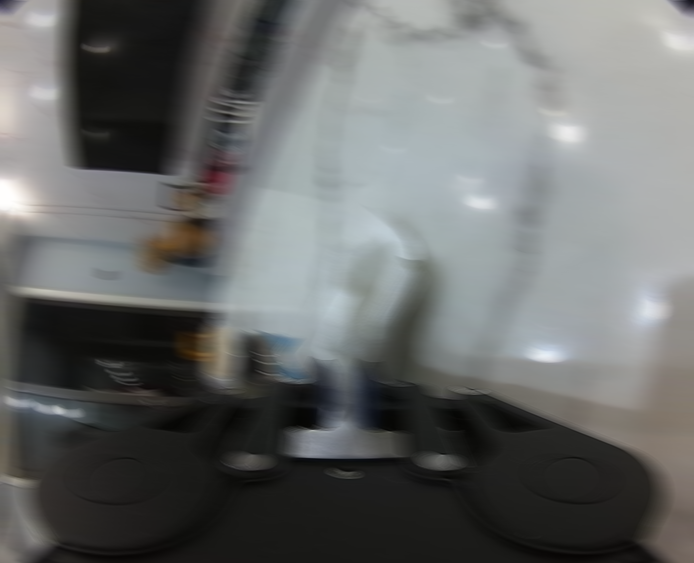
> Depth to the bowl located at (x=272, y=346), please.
0.174 m
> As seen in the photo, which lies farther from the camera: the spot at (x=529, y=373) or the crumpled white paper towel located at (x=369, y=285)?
The crumpled white paper towel located at (x=369, y=285)
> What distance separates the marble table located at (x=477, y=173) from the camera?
0.133 m
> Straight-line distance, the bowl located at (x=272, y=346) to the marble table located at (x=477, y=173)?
0.138 m
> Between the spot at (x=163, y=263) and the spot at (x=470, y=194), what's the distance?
2.759 m
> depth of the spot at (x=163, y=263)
2.391 m
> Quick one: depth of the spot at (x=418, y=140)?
0.170 m
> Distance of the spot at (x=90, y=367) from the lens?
2.336 m
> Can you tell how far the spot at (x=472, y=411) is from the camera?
0.075 m
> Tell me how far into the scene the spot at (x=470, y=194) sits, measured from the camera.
0.136 m
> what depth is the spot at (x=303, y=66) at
1.093 m
